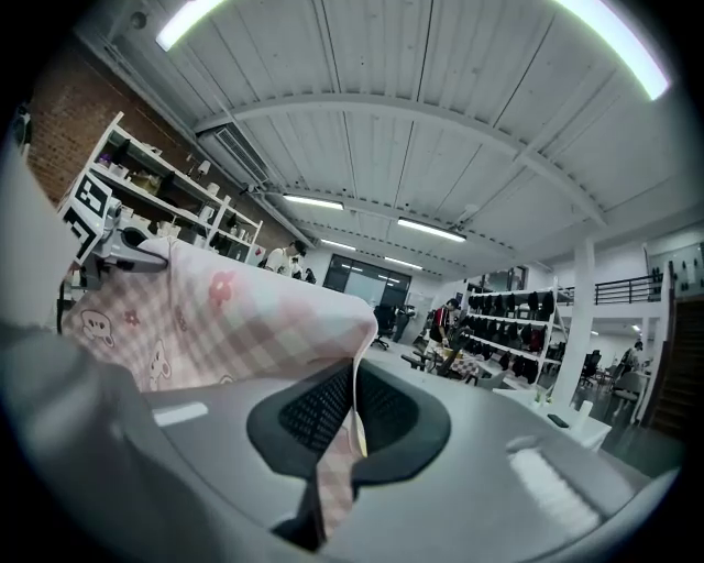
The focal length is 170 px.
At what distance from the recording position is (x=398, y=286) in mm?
4520

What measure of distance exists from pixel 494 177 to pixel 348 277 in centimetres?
386.6

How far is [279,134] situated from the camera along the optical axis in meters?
1.672

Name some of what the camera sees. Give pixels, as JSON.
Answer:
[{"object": "tablecloth", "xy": [220, 319]}]

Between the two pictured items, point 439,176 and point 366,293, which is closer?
point 439,176

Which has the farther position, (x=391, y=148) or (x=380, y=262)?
(x=380, y=262)

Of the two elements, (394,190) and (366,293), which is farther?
(366,293)

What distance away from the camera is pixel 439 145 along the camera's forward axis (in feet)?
4.513

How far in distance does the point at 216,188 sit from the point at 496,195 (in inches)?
149.05

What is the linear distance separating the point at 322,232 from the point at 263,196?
186.7 cm

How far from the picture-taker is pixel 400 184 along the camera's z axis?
7.160ft

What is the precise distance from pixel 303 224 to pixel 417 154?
11.387 ft

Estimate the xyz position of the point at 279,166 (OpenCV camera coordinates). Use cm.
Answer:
(-125.6, -189.1, 234.8)

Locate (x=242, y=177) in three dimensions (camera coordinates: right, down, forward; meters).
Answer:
(-2.035, -1.846, 2.411)

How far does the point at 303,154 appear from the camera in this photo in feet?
6.601

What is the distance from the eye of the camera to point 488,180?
1502 millimetres

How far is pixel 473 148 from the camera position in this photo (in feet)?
4.017

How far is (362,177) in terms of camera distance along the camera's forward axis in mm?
2277
